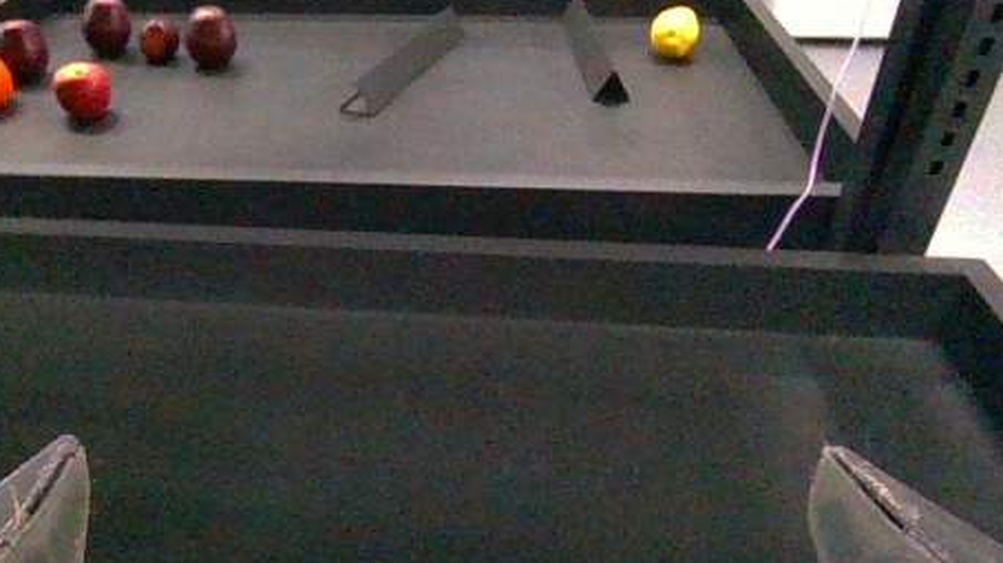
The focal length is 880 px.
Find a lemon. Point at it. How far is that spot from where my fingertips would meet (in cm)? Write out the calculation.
Where the fingertips would meet: pixel (445, 475), depth ≈ 10.0 cm
Lemon: pixel (679, 32), depth ≈ 125.1 cm
Ahead = object depth − fingertip depth = 125.1 − 10.0 = 115.1 cm
Right of the fingertips ≈ 42.5 cm
Down from the fingertips ≈ -37.4 cm
Straight-line distance = √(ahead² + right² + down²) = √(115.1² + 42.5² + (-37.4)²) = 128.3 cm
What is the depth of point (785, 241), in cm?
81.2
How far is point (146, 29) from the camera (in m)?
1.296
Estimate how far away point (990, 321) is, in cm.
67.7
